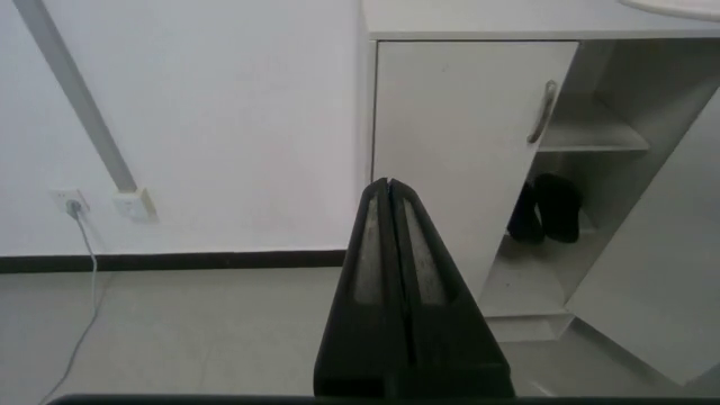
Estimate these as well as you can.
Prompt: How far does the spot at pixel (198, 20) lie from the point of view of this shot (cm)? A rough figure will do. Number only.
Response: 66

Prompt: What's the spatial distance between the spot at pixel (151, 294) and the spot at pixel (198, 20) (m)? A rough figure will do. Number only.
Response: 0.77

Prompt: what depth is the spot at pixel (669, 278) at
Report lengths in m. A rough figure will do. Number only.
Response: 0.67

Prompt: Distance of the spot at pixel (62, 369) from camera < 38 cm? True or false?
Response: False.

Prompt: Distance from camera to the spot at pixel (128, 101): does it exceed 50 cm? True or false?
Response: True.

